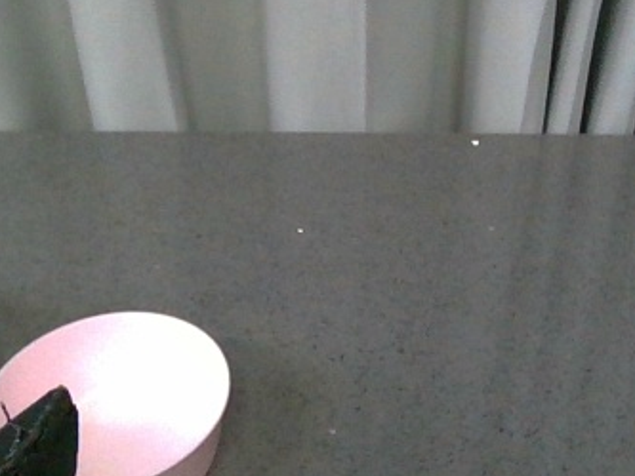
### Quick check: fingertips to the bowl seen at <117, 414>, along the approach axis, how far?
Roughly 23.7cm ahead of the tips.

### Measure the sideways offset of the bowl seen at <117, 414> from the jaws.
12.5cm to the left.

